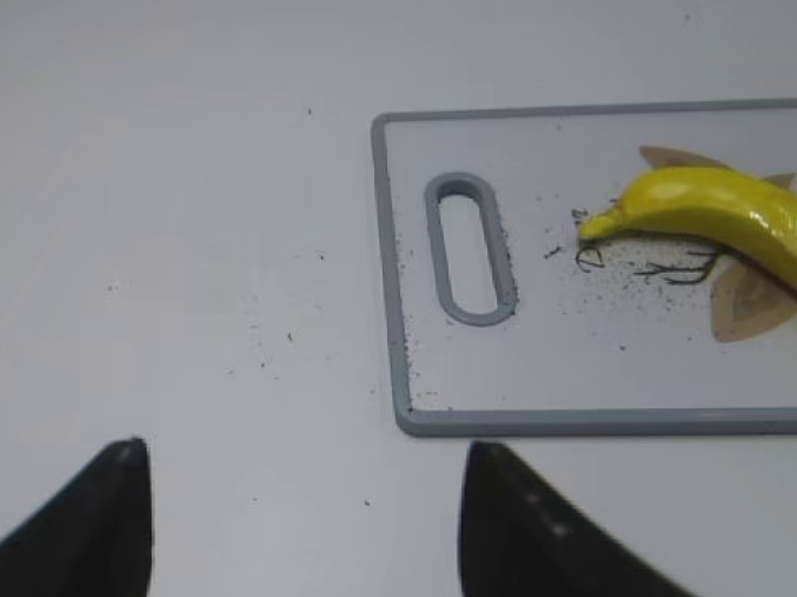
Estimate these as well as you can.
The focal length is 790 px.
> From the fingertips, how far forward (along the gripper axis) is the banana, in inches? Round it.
around 12 inches
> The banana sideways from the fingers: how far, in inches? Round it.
9 inches right
